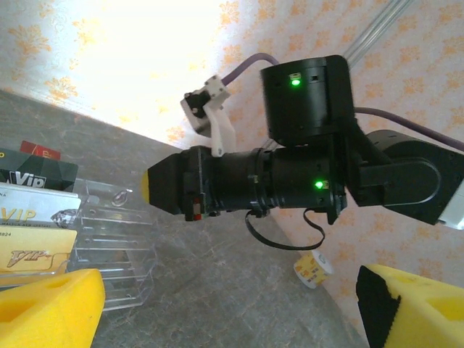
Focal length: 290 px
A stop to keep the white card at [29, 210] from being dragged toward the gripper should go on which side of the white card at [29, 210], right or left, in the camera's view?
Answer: right
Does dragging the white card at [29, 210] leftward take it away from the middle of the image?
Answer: yes
